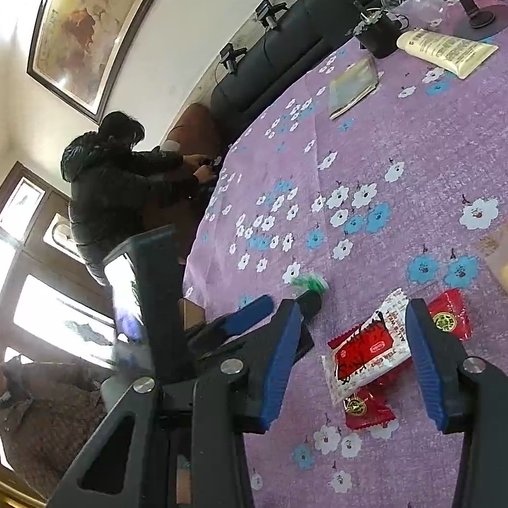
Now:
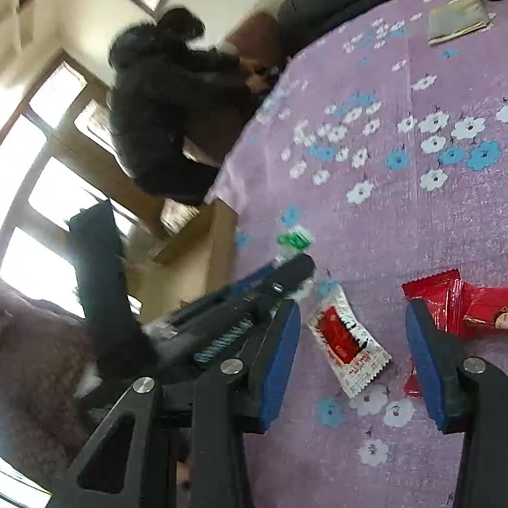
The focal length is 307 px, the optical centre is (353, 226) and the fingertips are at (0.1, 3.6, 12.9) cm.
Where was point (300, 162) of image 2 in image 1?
[244, 254]
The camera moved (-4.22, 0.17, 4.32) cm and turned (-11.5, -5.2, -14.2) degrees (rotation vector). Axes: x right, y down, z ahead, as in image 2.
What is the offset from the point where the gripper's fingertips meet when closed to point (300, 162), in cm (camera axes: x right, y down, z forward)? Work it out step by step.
Match in image 1: (244, 254)
Lens distortion: too large to triangulate
Estimated depth ≈ 35.2 cm
Right of the camera ≈ -6.3 cm
Down from the camera ≈ -7.5 cm
Offset = (right, down, depth) - fingertips = (-6.3, -7.5, 35.2) - (0.1, 3.6, 12.9) = (-6.4, -11.1, 22.3) cm
Between the fingers? no
